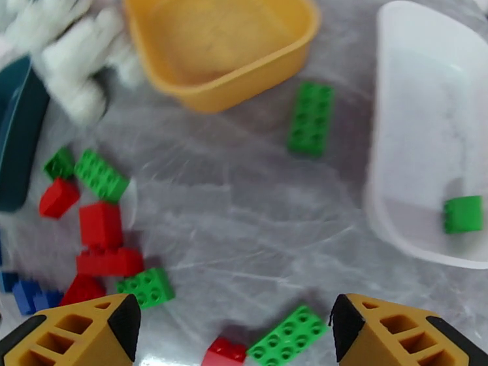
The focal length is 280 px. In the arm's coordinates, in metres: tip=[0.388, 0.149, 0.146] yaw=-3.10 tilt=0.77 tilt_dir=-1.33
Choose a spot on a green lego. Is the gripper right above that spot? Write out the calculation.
Green lego: pixel (300, 330)
Going straight down, the gripper lands at: (267, 276)
Offset right in the image: about 0.027 m
Offset up in the image: about -0.045 m
Image right, in the arm's axes = (cos(yaw), sin(yaw)) = (cos(-3.10), sin(-3.10)) = (-0.999, -0.042)
Image up, in the arm's axes = (-sin(yaw), cos(yaw)) = (0.042, -0.999)
Move = offset right * image right + offset up * image up = 0.027 * (-0.999, -0.042) + (-0.045) * (0.042, -0.999) = (-0.029, 0.044) m
Goal = tip + move = (0.388, 0.149) + (-0.029, 0.044) = (0.359, 0.193) m
Distance to move = sqrt((-0.029)^2 + 0.044^2) = 0.053 m
Lined up (within 0.02 m)? 0.053 >= 0.02, so no
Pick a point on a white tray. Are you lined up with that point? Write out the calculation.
White tray: pixel (428, 153)
Going straight down, the gripper lands at: (267, 276)
Offset right in the image: about 0.164 m
Offset up in the image: about 0.099 m
Image right, in the arm's axes = (cos(yaw), sin(yaw)) = (cos(-3.10), sin(-3.10)) = (-0.999, -0.042)
Image up, in the arm's axes = (-sin(yaw), cos(yaw)) = (0.042, -0.999)
Move = offset right * image right + offset up * image up = 0.164 * (-0.999, -0.042) + 0.099 * (0.042, -0.999) = (-0.160, -0.106) m
Goal = tip + move = (0.388, 0.149) + (-0.160, -0.106) = (0.228, 0.043) m
Distance to move = sqrt((-0.160)^2 + (-0.106)^2) = 0.192 m
Lined up (within 0.02 m)? 0.192 >= 0.02, so no
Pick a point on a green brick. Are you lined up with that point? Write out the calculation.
Green brick: pixel (151, 287)
Going straight down, the gripper lands at: (267, 276)
Offset right in the image: about -0.099 m
Offset up in the image: about -0.013 m
Image right, in the arm's axes = (cos(yaw), sin(yaw)) = (cos(-3.10), sin(-3.10)) = (-0.999, -0.042)
Image up, in the arm's axes = (-sin(yaw), cos(yaw)) = (0.042, -0.999)
Move = offset right * image right + offset up * image up = -0.099 * (-0.999, -0.042) + (-0.013) * (0.042, -0.999) = (0.098, 0.017) m
Goal = tip + move = (0.388, 0.149) + (0.098, 0.017) = (0.486, 0.166) m
Distance to move = sqrt(0.098^2 + 0.017^2) = 0.099 m
Lined up (within 0.02 m)? 0.099 >= 0.02, so no
